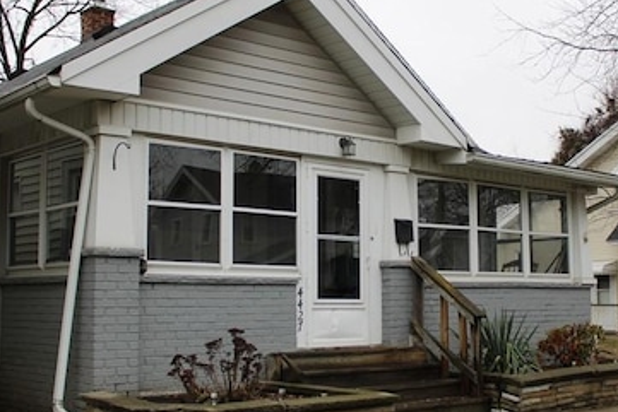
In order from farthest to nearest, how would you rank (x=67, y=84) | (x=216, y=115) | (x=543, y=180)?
(x=543, y=180)
(x=216, y=115)
(x=67, y=84)

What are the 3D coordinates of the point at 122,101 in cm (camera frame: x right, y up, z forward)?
(-181, 102, 882)

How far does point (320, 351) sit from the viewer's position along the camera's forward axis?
392 inches

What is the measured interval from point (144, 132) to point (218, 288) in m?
1.78

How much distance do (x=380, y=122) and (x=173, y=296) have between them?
3685 millimetres

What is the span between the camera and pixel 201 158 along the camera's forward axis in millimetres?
9517

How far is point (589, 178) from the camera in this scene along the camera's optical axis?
532 inches

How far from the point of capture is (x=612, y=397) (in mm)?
10459

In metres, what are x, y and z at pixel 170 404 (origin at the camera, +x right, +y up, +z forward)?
(-1.17, -1.69, 7.64)

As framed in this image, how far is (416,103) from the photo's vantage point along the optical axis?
1090 centimetres

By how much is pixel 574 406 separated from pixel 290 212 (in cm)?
397

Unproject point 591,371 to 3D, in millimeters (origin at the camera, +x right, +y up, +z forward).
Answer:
(3334, -1963, 10185)

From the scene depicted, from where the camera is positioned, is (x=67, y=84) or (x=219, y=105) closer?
(x=67, y=84)

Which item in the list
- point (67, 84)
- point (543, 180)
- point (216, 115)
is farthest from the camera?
point (543, 180)

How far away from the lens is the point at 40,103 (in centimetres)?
881

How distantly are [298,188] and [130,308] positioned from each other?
2.57 m

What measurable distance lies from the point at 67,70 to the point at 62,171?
1.71 m

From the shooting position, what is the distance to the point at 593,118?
39421 mm

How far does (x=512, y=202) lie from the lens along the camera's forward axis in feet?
42.7

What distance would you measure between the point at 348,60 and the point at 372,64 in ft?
1.02

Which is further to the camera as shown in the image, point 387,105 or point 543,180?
point 543,180

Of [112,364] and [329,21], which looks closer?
[112,364]

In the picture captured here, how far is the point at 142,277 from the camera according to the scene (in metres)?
8.85
